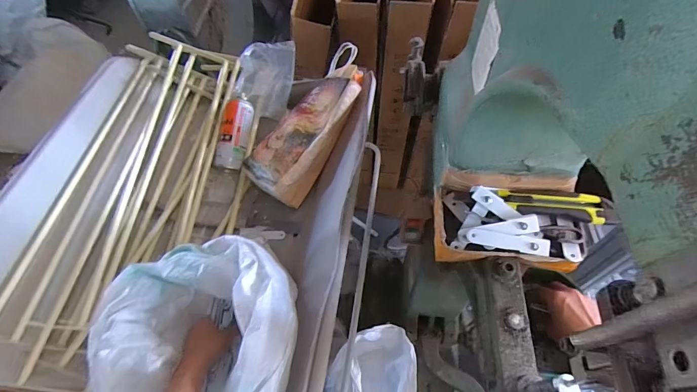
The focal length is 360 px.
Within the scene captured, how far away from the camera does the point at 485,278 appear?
49.7 centimetres

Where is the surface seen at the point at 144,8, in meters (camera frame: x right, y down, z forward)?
(-0.725, -0.664, 1.273)

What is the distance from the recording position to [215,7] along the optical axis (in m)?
1.65

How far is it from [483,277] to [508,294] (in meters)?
0.05

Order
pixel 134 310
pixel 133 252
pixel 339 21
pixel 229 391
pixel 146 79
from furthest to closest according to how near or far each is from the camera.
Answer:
pixel 339 21 > pixel 146 79 > pixel 133 252 > pixel 134 310 > pixel 229 391

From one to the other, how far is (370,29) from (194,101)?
0.52 metres

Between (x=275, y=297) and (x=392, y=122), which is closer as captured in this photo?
(x=275, y=297)

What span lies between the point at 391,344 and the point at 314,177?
0.69 m

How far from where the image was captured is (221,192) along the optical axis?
2.705 ft

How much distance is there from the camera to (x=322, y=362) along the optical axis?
18.98 inches

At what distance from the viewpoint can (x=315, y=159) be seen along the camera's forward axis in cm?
72.3

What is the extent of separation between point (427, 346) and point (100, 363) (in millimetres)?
899

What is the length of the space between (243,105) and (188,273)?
1.482ft

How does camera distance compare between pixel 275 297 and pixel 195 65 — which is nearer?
pixel 275 297

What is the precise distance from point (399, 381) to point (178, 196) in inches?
31.95

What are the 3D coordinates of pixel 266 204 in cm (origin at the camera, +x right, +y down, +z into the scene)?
(-18.4, 1.9, 80.0)

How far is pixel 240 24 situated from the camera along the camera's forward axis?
1878 mm

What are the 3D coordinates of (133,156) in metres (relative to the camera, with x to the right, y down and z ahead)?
(-0.472, -0.087, 0.788)

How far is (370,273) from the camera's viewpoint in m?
1.37

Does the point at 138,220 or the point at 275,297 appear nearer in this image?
the point at 275,297

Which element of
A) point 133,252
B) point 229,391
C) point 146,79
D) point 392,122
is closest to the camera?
point 229,391

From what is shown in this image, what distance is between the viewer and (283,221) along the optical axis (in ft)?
2.52

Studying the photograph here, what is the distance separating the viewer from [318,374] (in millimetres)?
476
